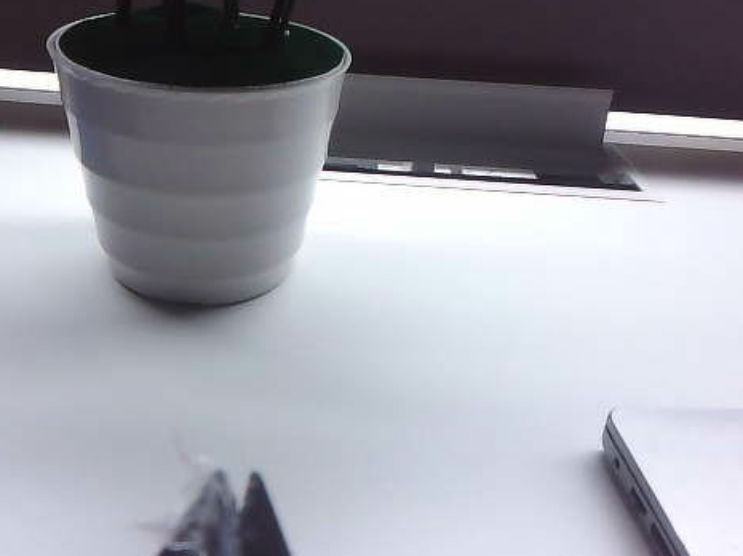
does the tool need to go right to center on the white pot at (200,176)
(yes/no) no
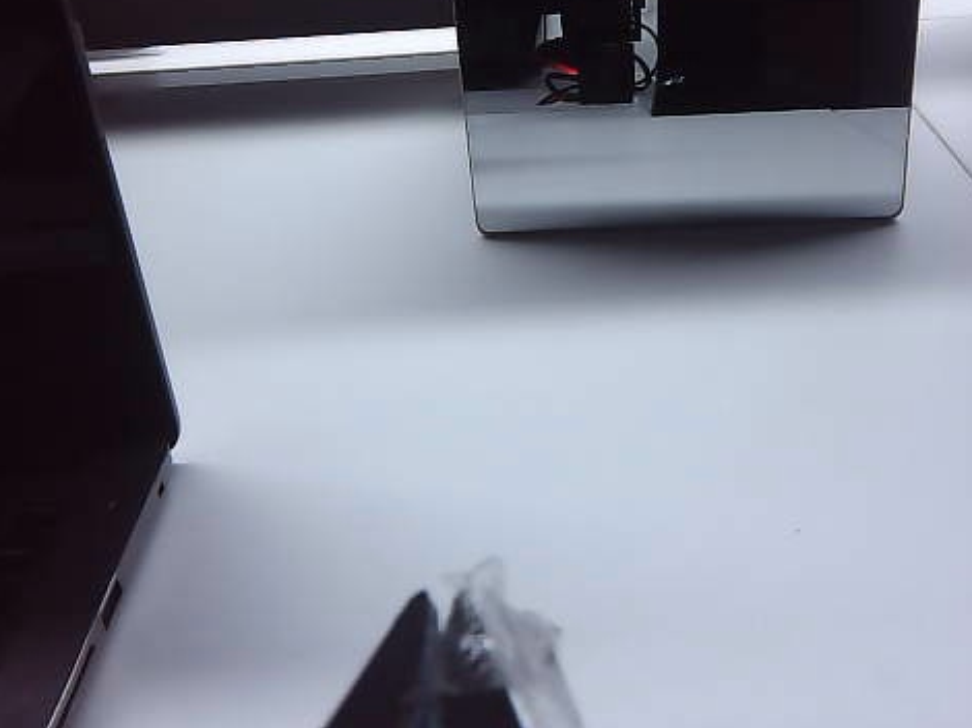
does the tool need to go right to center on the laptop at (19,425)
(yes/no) no
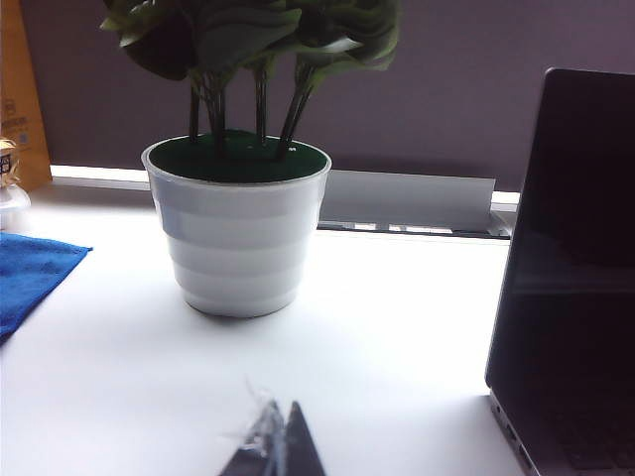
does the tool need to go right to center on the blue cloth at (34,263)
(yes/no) no
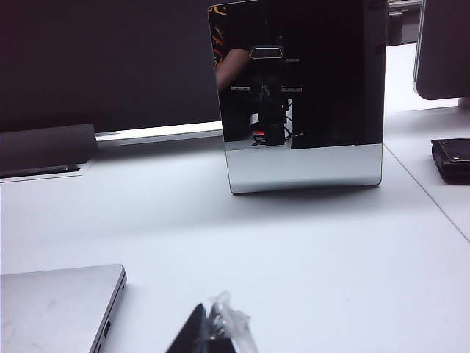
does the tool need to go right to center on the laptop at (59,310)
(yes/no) no
